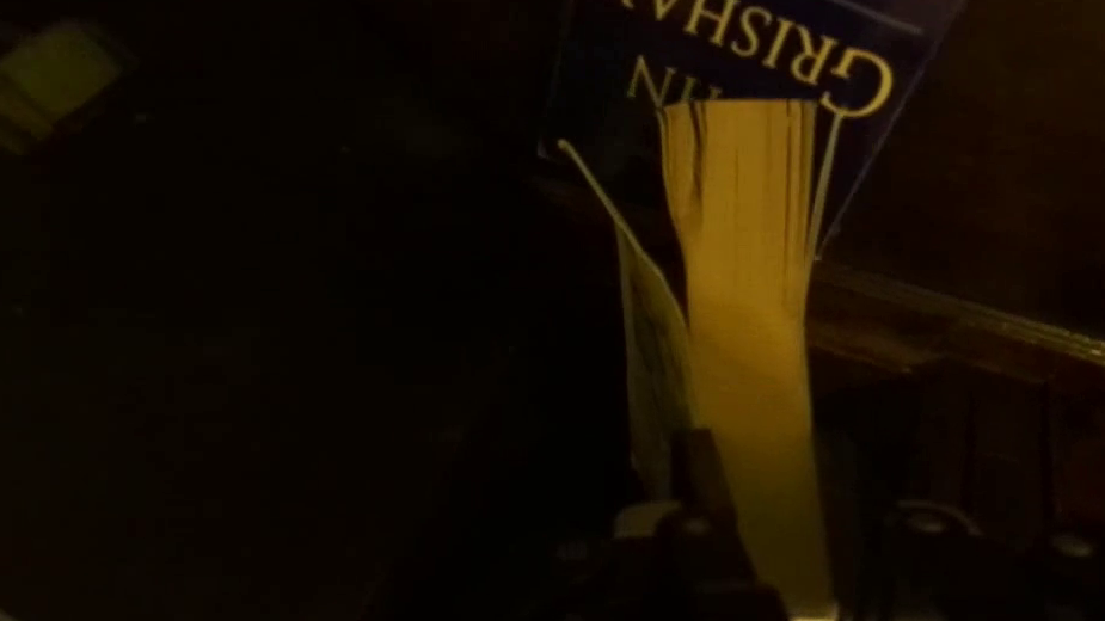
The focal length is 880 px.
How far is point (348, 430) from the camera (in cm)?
24.3
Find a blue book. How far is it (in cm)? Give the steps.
Position in the image: (703, 20)
Edges: (568, 27), (911, 91)
Span in pixels = sqrt((911 - 568)^2 + (91 - 27)^2) = 349 px
Real span ≈ 10.5 cm
Depth = focal length * real span / span in pixels = 880 * 10.5 / 349 = 26.5 cm
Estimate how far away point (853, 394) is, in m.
0.358
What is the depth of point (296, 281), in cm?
25.2
